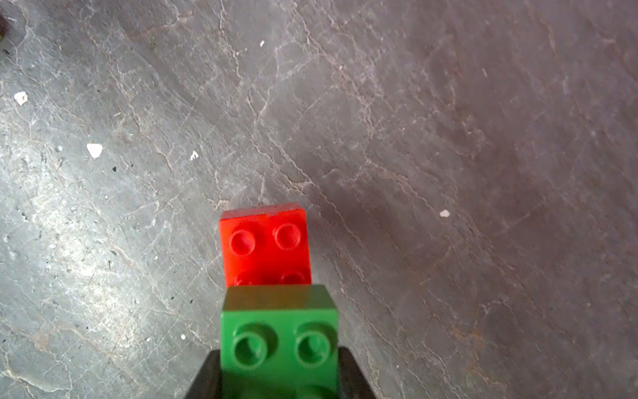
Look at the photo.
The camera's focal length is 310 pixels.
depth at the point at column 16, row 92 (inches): 6
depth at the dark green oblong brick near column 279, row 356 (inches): 3
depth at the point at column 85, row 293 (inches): 7
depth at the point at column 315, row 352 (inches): 3
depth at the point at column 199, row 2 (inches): 7
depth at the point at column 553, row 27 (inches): 10
